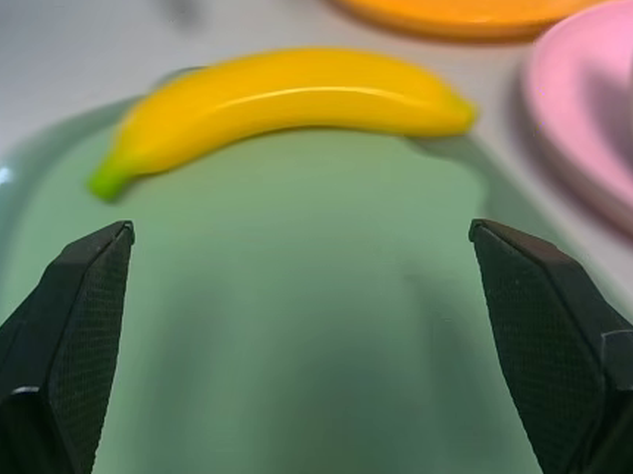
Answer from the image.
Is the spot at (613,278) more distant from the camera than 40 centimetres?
No.
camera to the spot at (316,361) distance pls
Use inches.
Depth: 7.1 inches.
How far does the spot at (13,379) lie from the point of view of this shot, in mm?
The camera is 75 millimetres from the spot at (13,379).
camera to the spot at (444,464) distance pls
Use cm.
16.0 centimetres or so.
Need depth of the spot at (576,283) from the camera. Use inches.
Close to 3.9 inches.
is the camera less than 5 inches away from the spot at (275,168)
No.
